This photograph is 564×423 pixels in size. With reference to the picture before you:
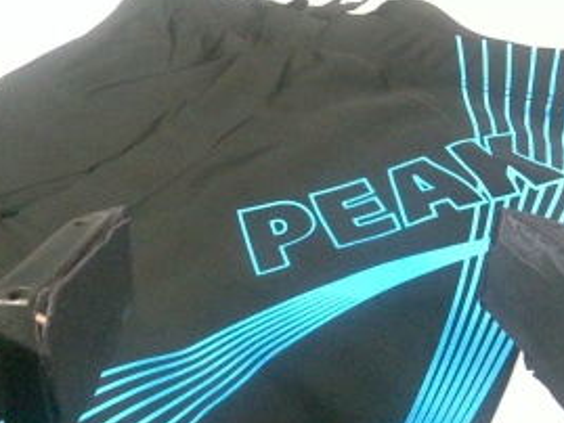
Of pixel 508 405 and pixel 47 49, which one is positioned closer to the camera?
pixel 508 405

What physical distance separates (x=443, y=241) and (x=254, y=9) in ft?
0.73

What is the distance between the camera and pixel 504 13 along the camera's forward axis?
11.93 inches

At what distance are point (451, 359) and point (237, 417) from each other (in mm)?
77

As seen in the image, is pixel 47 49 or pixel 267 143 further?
pixel 47 49

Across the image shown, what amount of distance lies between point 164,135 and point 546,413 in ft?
0.70

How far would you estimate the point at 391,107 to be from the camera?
0.804 feet

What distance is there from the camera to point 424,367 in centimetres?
16.1

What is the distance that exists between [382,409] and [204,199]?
12.3cm

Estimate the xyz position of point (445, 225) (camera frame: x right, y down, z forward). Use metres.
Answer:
(0.068, 0.006, 0.194)

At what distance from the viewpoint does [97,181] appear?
0.790 ft

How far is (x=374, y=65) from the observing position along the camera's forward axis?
0.870 feet

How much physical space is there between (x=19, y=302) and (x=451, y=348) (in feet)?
0.48

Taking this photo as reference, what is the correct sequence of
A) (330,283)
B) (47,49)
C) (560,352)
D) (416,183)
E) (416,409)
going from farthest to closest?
(47,49) > (416,183) > (330,283) > (416,409) > (560,352)

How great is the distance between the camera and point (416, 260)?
0.609 ft

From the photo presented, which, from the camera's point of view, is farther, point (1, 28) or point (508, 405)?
point (1, 28)

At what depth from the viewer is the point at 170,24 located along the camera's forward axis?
0.34 m

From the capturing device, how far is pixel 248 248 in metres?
0.20

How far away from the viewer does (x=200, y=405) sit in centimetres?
16.1

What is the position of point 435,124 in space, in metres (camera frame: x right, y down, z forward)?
(0.077, -0.044, 0.234)

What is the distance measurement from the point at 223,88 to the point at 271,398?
0.18 metres

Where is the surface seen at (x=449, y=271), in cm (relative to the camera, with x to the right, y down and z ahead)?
(6.5, 2.3, 18.0)

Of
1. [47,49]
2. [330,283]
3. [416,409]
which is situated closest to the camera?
[416,409]
